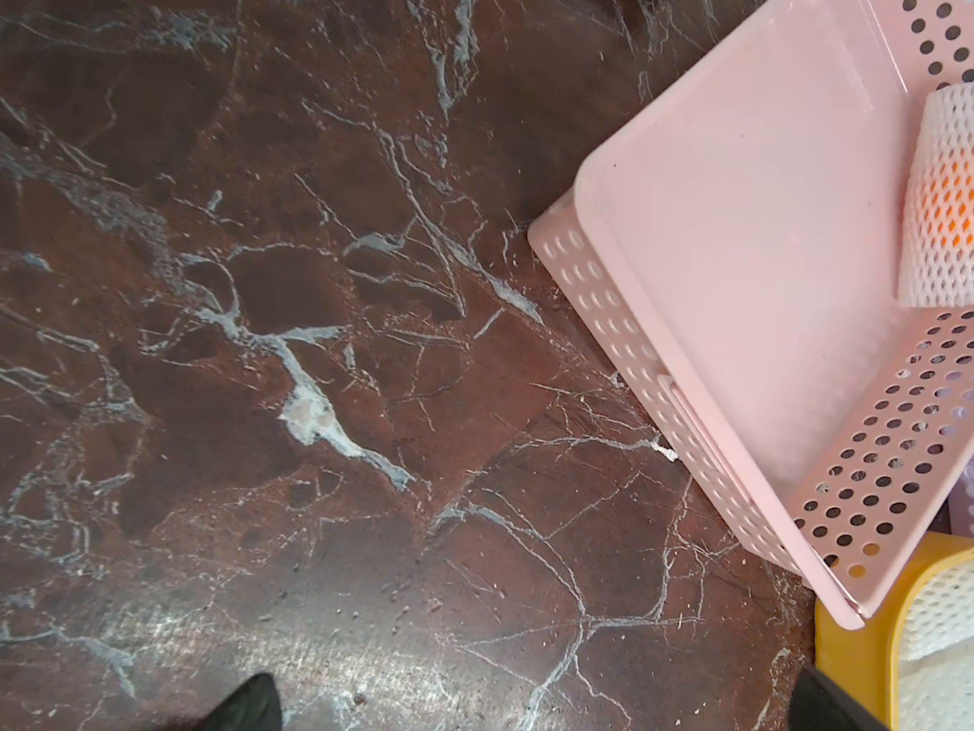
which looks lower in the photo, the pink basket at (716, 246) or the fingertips The fingertips are lower in the photo.
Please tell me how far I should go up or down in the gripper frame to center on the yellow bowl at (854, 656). The gripper's vertical error to the yellow bowl at (854, 656), expressed in its own frame, is 19.6 cm down.
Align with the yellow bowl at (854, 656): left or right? Right.
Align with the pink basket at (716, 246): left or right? Right.
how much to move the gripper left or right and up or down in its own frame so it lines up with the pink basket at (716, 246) It's 11.3 cm right and 2.4 cm up in the gripper's frame.
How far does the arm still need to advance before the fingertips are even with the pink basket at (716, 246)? Estimated 26.0 cm.
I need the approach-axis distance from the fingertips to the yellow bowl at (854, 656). The yellow bowl at (854, 656): 16.1 cm.
